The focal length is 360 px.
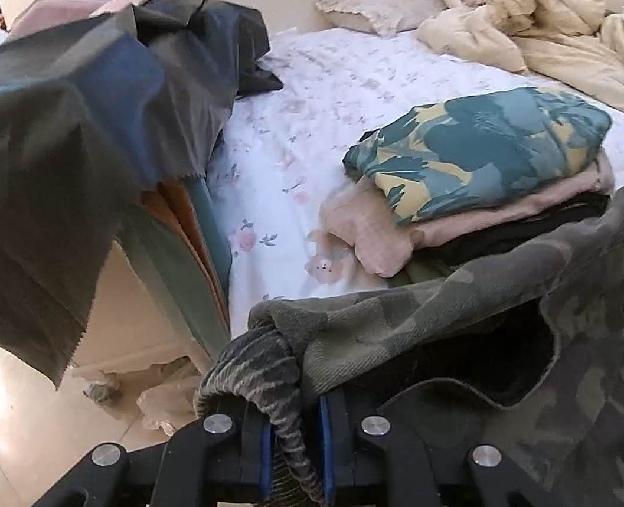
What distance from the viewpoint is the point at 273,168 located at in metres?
0.444

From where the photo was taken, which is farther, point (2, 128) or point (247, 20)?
point (247, 20)

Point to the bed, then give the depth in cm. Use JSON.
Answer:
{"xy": [349, 79], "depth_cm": 76.5}

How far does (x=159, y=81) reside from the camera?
0.197m

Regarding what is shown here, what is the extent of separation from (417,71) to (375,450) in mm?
876

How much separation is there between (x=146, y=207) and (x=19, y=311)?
0.202 metres

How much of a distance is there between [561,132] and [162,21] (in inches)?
18.95

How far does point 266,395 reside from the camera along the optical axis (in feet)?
0.275

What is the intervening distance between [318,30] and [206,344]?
1.353m

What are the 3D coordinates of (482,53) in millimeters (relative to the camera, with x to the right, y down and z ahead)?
(440, -511, 753)

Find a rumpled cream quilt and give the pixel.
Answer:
(615,43)

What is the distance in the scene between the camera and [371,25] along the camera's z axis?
3.421 ft

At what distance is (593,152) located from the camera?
0.303 meters

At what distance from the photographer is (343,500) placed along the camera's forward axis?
0.200ft

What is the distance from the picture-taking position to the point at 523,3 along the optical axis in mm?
680

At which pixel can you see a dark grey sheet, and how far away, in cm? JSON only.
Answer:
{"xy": [13, 167], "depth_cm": 17.0}

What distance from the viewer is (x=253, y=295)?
0.991 feet

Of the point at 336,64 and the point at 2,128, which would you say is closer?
the point at 2,128

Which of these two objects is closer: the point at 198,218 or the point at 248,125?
the point at 198,218

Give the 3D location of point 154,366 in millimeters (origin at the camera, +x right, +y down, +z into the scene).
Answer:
(-364, 264, 761)
